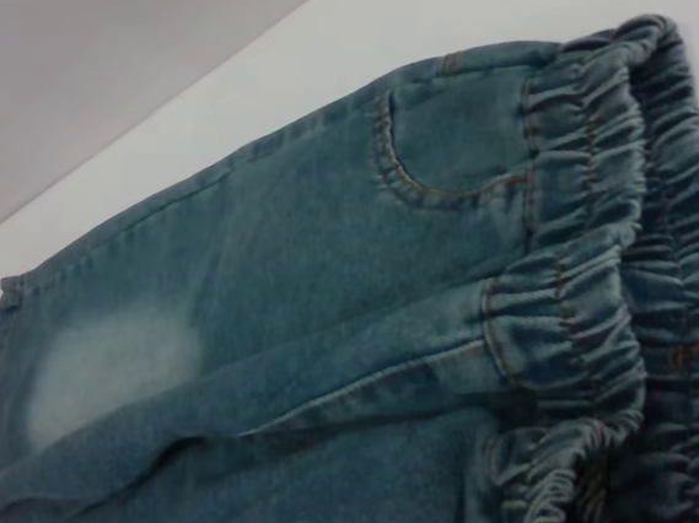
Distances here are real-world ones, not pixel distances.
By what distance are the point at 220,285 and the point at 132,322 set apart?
0.262 feet

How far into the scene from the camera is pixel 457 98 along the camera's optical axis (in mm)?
313

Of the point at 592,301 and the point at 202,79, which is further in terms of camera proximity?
the point at 202,79

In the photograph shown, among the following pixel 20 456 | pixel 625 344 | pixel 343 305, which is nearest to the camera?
pixel 625 344

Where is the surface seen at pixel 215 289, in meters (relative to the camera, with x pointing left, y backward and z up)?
(0.071, -0.392, -0.015)

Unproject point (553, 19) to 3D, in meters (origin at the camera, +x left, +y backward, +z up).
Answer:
(-0.085, -0.314, 0.102)

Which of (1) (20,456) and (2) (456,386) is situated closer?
(2) (456,386)

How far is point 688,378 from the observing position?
0.217m

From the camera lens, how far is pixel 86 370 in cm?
45.3

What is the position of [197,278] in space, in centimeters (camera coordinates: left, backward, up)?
(8.4, -40.8, -0.9)

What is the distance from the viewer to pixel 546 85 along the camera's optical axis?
0.895 feet

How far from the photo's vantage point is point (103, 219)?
0.528 metres

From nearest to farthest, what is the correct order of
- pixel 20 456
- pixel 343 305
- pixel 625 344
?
pixel 625 344 → pixel 343 305 → pixel 20 456

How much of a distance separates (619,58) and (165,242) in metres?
0.285

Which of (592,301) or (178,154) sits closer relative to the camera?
(592,301)

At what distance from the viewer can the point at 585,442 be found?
218 millimetres

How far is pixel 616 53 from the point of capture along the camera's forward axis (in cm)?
25.0

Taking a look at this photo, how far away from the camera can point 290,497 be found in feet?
0.966

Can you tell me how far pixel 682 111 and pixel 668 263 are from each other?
5.7 cm

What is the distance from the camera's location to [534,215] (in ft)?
0.862

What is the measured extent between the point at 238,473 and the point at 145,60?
0.975ft

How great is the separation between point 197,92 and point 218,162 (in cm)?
9.5

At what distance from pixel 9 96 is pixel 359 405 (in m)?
0.385
